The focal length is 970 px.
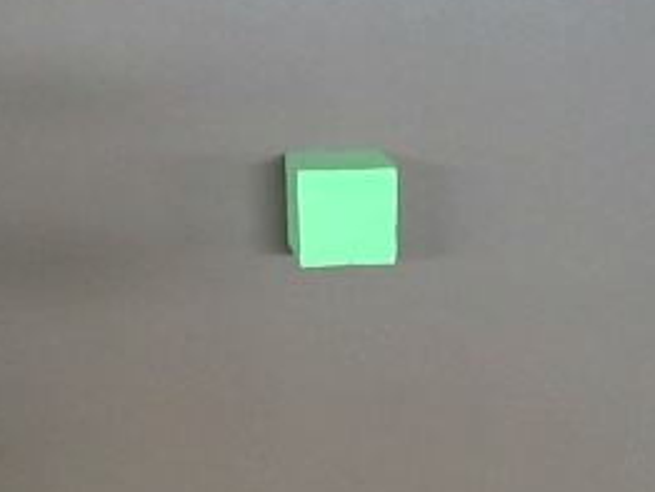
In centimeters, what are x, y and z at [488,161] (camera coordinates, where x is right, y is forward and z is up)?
(10.3, 63.3, 5.5)

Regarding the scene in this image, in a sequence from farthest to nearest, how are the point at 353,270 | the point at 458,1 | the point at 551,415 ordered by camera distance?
1. the point at 551,415
2. the point at 353,270
3. the point at 458,1

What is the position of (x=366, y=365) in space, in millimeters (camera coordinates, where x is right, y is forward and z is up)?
(26, 666, -82)

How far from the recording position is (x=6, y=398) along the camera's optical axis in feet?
2.117

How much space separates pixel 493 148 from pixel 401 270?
0.100 m

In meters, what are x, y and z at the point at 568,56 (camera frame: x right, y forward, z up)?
(0.151, 0.619, 0.120)

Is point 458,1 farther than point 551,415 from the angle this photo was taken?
No

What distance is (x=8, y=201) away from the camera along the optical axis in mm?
607

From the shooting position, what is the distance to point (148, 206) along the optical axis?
2.027 ft

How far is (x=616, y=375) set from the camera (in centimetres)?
68.9

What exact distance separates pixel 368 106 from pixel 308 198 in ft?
0.277

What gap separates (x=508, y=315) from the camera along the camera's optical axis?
667mm

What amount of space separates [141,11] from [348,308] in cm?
23.5

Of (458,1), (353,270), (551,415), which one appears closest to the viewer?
(458,1)

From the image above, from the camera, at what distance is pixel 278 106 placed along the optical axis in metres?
0.608

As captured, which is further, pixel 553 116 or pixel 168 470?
pixel 168 470

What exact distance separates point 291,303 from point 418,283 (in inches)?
3.39

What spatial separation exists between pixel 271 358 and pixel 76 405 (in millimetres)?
137

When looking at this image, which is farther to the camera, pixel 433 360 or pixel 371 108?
pixel 433 360

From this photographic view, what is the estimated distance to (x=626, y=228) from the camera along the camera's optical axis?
0.657 metres

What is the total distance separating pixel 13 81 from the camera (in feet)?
1.921

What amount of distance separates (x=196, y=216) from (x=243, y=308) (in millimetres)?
71

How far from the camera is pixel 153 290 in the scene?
634mm
